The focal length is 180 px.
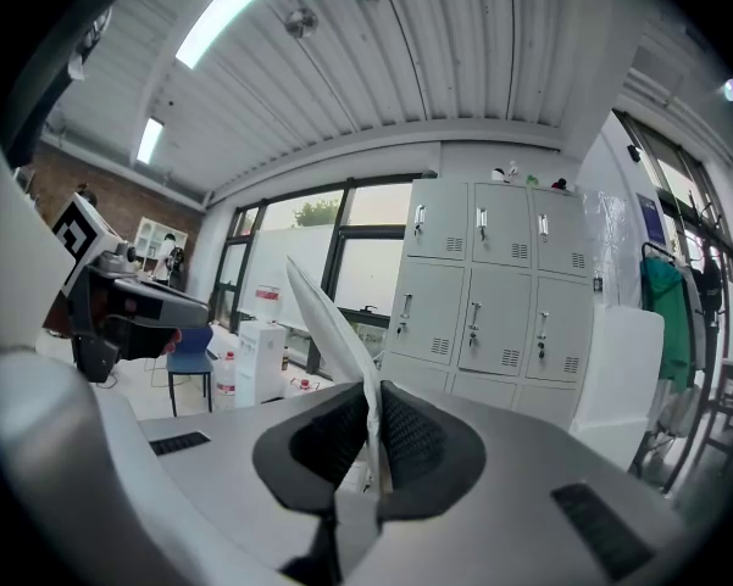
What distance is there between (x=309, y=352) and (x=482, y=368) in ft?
5.46

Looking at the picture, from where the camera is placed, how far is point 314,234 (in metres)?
2.20

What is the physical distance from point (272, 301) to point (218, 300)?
8.002ft

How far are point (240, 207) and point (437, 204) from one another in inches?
153.46

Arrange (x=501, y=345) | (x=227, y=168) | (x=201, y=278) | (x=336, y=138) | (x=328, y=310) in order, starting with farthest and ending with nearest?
(x=201, y=278) > (x=227, y=168) > (x=336, y=138) > (x=501, y=345) > (x=328, y=310)

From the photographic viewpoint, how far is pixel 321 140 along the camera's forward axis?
1884 millimetres

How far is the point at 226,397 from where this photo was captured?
1348mm

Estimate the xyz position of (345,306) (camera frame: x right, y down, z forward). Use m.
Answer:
(-0.211, 0.137, 1.871)

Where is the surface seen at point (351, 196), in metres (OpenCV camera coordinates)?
(-0.184, -1.166, 2.091)

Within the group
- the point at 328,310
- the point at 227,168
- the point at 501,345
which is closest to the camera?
the point at 328,310

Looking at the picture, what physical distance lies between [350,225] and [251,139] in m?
1.87

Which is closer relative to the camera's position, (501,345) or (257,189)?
(501,345)

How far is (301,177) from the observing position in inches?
85.42

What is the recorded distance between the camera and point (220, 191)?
293.7 cm

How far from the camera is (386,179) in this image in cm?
194.7

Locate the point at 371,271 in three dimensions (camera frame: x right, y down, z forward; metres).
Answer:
(0.047, -0.215, 1.806)

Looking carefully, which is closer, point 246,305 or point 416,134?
point 416,134

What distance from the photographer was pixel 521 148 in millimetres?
1107

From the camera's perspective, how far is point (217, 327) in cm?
265.0

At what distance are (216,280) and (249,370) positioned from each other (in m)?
2.62

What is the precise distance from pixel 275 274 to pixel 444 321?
1.38 m

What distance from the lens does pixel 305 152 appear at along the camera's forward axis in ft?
6.41

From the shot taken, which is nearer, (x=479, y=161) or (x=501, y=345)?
(x=501, y=345)
